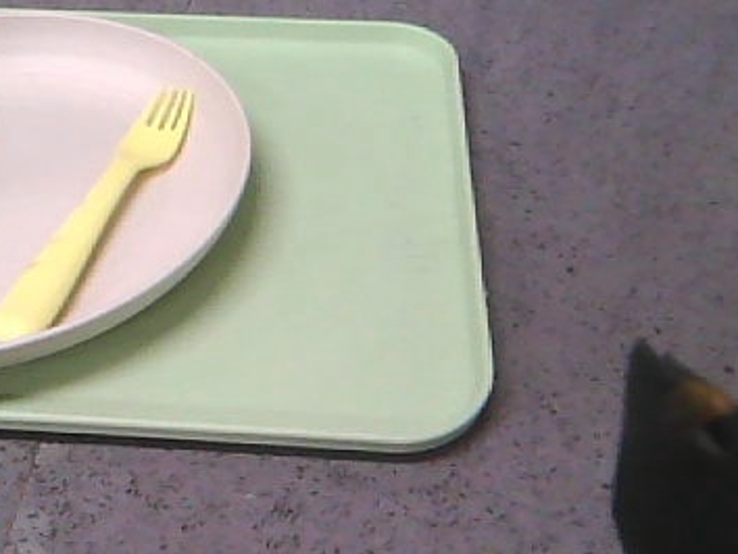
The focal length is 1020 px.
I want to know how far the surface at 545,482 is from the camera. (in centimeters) 34.7 centimeters
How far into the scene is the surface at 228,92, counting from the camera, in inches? 17.3 inches
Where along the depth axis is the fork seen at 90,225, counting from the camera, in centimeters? 40.6 centimeters
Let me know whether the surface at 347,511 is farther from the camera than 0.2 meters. yes
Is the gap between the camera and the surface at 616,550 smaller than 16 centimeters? no
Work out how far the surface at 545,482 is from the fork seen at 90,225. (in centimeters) 19.7 centimeters
